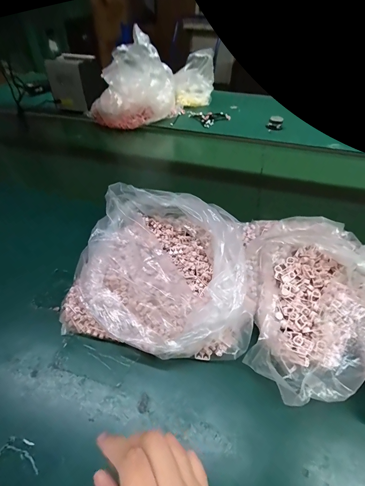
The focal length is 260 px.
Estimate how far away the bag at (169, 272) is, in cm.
37.4
